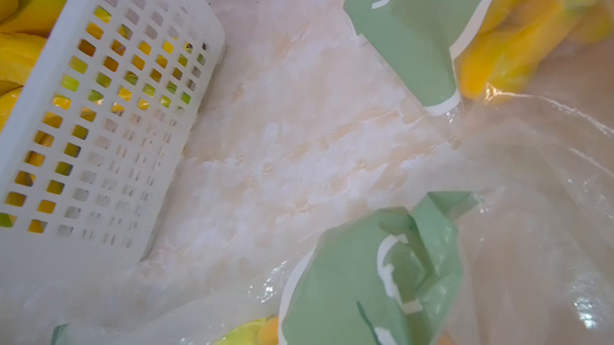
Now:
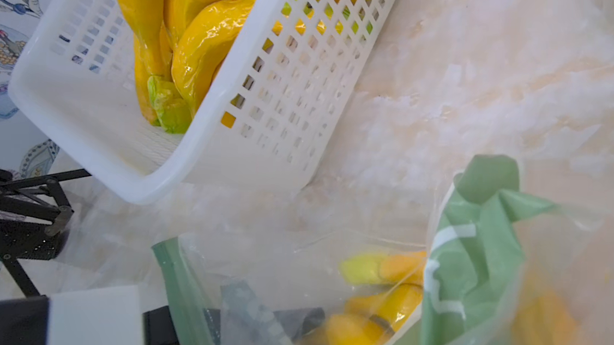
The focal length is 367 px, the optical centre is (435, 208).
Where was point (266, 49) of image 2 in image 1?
[44, 143]
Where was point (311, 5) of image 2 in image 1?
[98, 92]
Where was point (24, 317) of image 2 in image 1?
moved
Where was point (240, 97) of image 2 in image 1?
[18, 195]
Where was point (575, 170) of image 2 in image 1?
[371, 206]
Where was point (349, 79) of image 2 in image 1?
[171, 149]
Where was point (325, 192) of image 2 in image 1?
[160, 263]
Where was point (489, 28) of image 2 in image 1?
[297, 86]
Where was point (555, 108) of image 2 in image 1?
[353, 153]
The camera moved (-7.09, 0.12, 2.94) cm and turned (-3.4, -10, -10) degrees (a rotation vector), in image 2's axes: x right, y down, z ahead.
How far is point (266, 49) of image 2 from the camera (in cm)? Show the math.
Same point in image 1: (44, 143)
Lens distortion: small, but non-square pixels can throw off triangulation
Depth by eye ≈ 19.5 cm
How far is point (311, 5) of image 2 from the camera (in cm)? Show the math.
Same point in image 1: (98, 92)
Lens distortion: small, but non-square pixels can throw off triangulation
Depth by eye ≈ 20.9 cm
